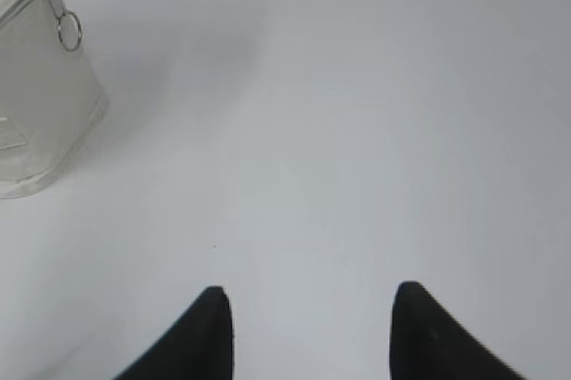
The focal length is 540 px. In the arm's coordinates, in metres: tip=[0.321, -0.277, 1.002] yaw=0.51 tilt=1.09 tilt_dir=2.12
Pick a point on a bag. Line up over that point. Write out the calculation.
Bag: pixel (20, 94)
Where the gripper would land: below the image
Offset right in the image ≈ -0.218 m
Offset up in the image ≈ 0.263 m
Image right, in the arm's axes = (cos(yaw), sin(yaw)) = (cos(0.51), sin(0.51)) = (0.873, 0.488)
Image up, in the arm's axes = (-sin(yaw), cos(yaw)) = (-0.488, 0.873)
Move = offset right · image right + offset up · image up = -0.218 · (0.873, 0.488) + 0.263 · (-0.488, 0.873) = (-0.319, 0.123) m
Goal = tip + move = (0.321, -0.277) + (-0.319, 0.123) = (0.002, -0.154) m
Distance to move = √((-0.319)² + 0.123²) = 0.342 m
Lined up to begin with (within 0.02 m)? 0.342 ≥ 0.02, so no
